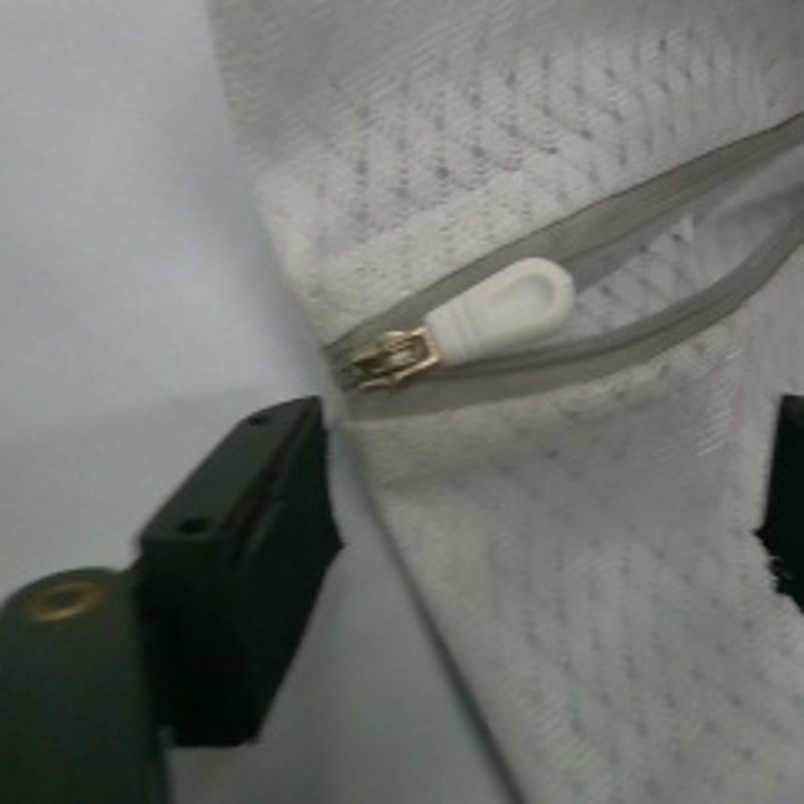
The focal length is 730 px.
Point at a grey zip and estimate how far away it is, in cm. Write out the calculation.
Position in the image: (705, 303)
Edge pixels: (600, 203), (667, 346)
Size in the image = sqrt((667 - 600)^2 + (346 - 203)^2) = 158 px
True size ≈ 2.9 cm
Distance = focal length * true size / size in the image = 730 * 2.9 / 158 = 13.4 cm
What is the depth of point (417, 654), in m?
0.11
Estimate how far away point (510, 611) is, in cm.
11.9
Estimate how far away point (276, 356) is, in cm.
11.7
